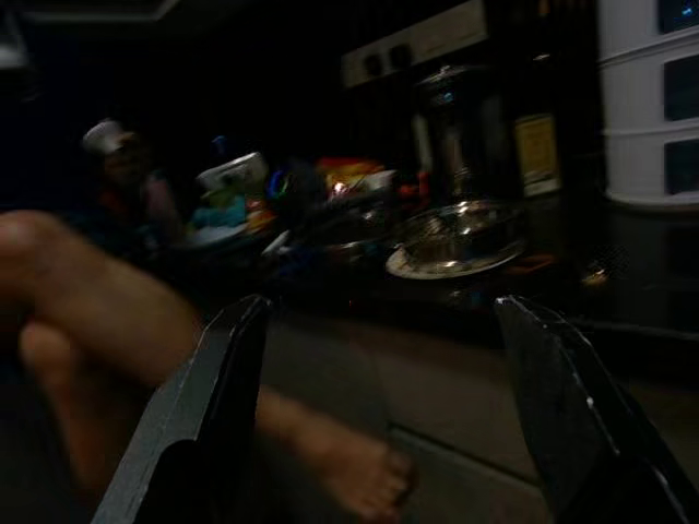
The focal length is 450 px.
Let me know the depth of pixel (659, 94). About 22.3 inches.
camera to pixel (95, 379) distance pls About 23.4 inches.
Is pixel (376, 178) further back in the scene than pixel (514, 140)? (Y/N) Y.
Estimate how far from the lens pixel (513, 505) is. About 22.0 inches.
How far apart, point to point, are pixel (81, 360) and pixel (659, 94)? About 32.7 inches.
